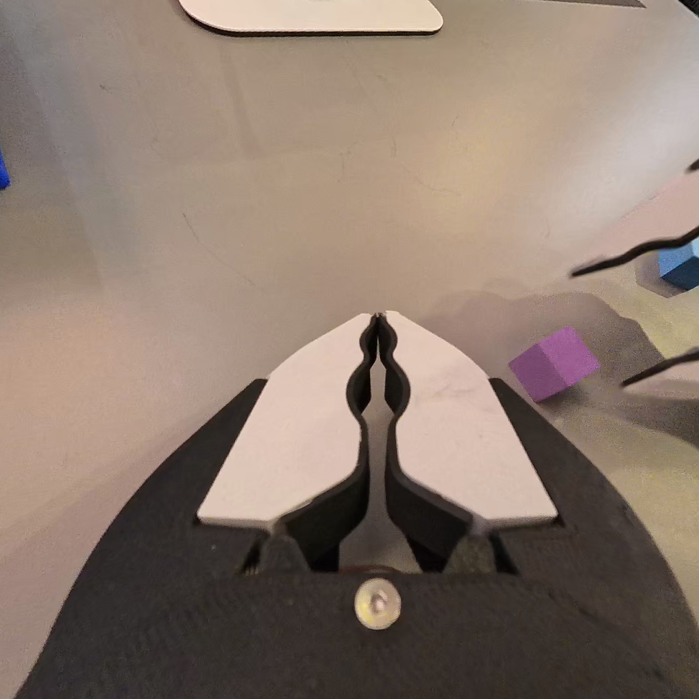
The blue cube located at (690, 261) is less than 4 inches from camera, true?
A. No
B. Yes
A
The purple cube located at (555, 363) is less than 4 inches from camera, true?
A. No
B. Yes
A
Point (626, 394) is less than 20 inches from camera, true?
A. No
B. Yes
B
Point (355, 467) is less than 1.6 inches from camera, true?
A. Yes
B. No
B
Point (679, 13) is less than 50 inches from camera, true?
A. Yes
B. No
A
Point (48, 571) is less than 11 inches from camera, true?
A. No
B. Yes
B
